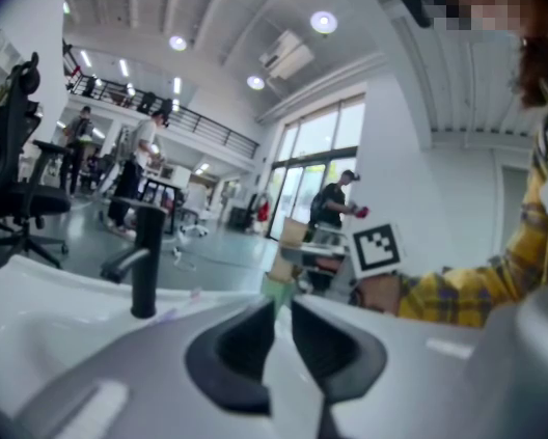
Which of the two, pixel (354,137) or pixel (382,302), is further from the camera? Answer in a sentence.
Answer:
Of pixel (354,137) and pixel (382,302), the one farther from the camera is pixel (354,137).
Is it the case that the black tap is closer to the camera than pixel (268,108)? It may not be in the frame, in which case answer "can't see it".
Answer:
yes
Range to pixel (354,107)? [m] Answer in a sentence.
Answer:
Measured from the camera, pixel (354,107) is 3.20 m away.
